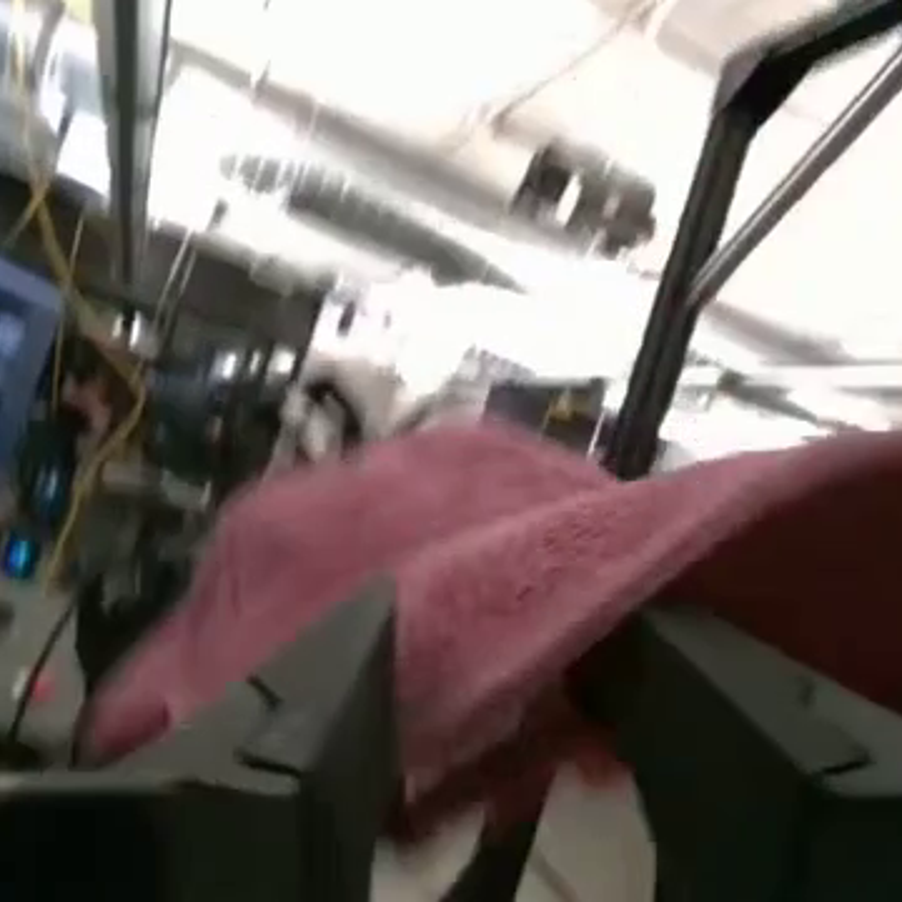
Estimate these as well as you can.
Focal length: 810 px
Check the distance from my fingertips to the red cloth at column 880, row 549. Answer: 0.047 metres.
